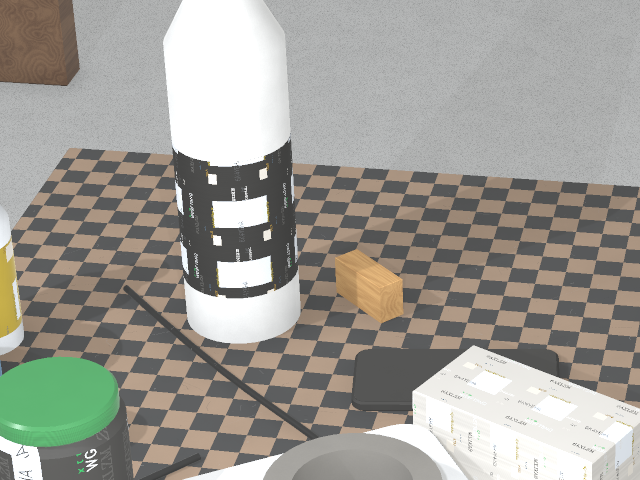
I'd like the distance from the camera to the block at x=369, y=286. 165 centimetres
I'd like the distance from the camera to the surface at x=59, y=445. 133 centimetres
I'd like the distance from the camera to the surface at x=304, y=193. 184 centimetres
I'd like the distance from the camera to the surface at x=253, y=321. 163 centimetres
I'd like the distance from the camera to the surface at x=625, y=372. 159 centimetres
